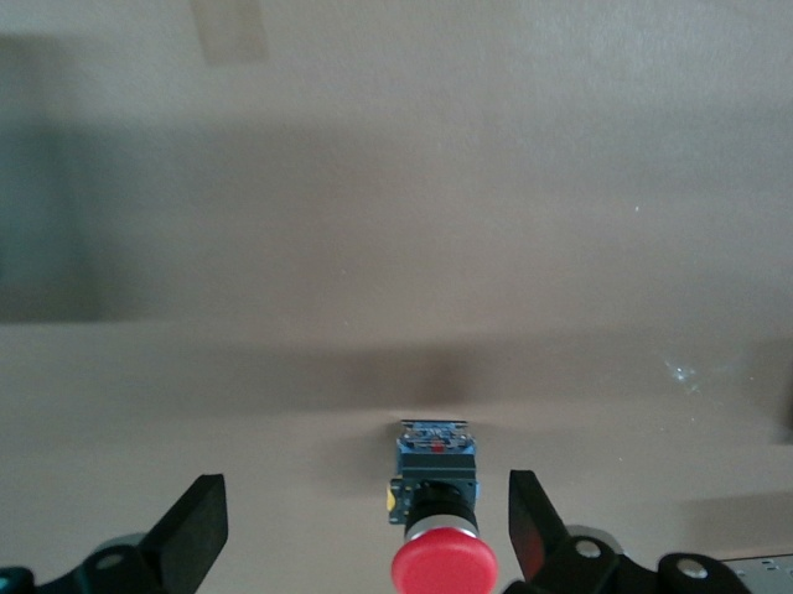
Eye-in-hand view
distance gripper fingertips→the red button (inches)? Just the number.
1.4
